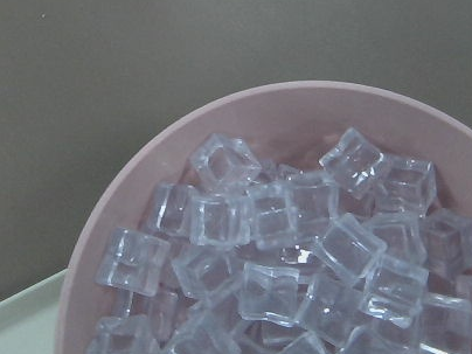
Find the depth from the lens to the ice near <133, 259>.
I'd estimate 0.232 meters.

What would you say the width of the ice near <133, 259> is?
Roughly 0.025 meters.

